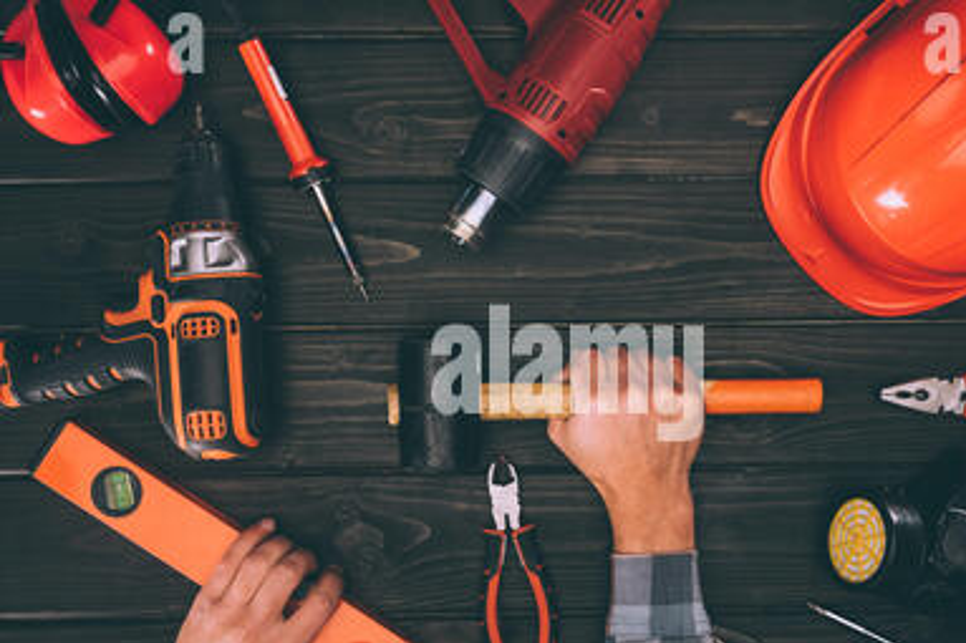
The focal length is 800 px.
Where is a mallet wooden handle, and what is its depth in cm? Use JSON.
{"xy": [563, 399], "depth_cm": 56.7}
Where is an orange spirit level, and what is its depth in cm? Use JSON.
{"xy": [210, 540], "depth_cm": 60.7}
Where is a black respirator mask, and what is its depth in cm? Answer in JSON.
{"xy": [942, 545], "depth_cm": 56.6}
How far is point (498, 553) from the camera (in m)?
0.607
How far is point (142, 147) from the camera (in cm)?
61.2
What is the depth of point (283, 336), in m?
0.617
